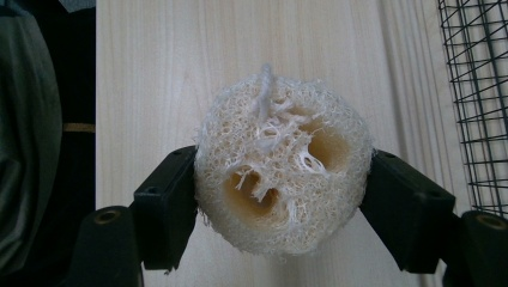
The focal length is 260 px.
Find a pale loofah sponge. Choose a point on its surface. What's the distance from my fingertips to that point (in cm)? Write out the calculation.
Where the fingertips would meet: at (274, 158), depth ≈ 11.2 cm
Pale loofah sponge: at (284, 142), depth ≈ 7.0 cm
Forward = object depth − fingertip depth = 7.0 − 11.2 = -4.2 cm
Right of the fingertips ≈ -0.1 cm
Down from the fingertips ≈ -0.7 cm
Total distance = √(forward² + right² + down²) = √((-4.2)² + (-0.1)² + (-0.7)²) = 4.3 cm
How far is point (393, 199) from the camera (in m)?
0.07
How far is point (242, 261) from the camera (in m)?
0.17
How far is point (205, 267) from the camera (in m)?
0.17
